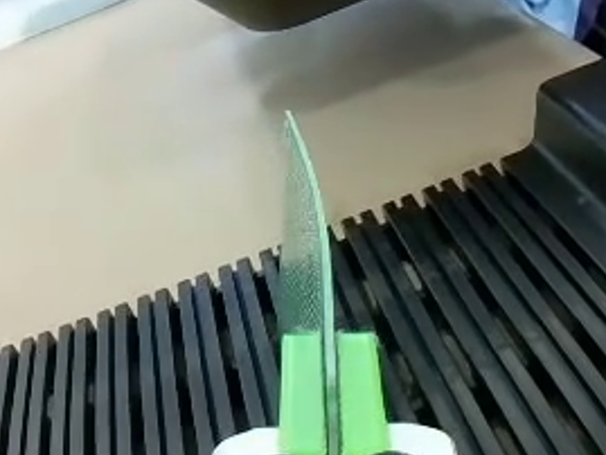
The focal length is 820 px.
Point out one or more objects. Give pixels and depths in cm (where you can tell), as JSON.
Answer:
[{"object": "upright pcb", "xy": [305, 251]}, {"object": "rack", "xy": [546, 318], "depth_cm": 22.8}]

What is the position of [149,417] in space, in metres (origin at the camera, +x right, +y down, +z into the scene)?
(-0.046, 0.058, 0.238)

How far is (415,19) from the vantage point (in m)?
0.47

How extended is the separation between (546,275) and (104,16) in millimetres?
568

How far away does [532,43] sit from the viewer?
398 mm

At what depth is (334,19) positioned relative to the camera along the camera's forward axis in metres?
0.51

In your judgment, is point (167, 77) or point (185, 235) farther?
point (167, 77)

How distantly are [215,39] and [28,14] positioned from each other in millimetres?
258

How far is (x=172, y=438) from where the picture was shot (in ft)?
0.75

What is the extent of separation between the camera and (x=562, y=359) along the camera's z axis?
0.22 m

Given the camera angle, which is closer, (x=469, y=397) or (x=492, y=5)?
(x=469, y=397)

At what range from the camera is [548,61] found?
0.38 m

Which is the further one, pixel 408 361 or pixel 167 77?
pixel 167 77

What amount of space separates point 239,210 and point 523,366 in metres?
0.17

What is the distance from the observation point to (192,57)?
53.6 cm

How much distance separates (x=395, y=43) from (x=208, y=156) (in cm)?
12.8

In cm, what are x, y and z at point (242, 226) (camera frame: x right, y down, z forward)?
(-2.6, 0.0, 34.3)

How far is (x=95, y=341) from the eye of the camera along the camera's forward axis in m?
0.28
